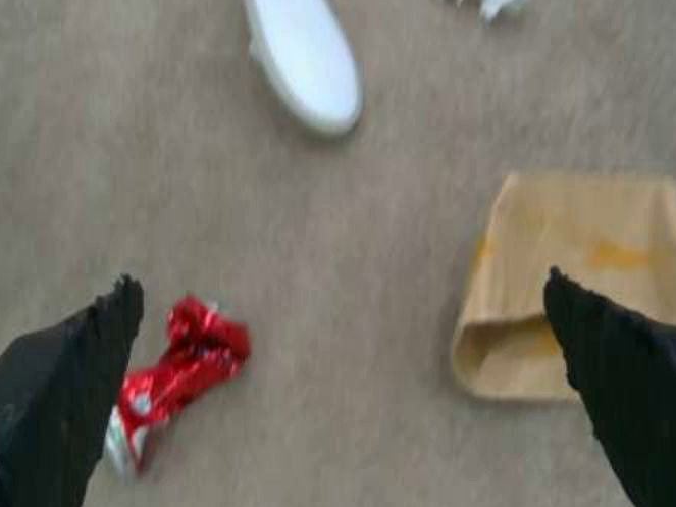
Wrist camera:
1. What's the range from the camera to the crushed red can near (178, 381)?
Approximately 34.0 cm.
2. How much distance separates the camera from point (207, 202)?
Approximately 43.9 cm.
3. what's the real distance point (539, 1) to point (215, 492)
Approximately 46.5 cm.
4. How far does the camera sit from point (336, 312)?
Approximately 39.6 cm.
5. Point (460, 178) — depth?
Approximately 44.2 cm.
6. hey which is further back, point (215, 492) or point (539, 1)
Point (539, 1).
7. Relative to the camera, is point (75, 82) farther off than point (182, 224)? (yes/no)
Yes.
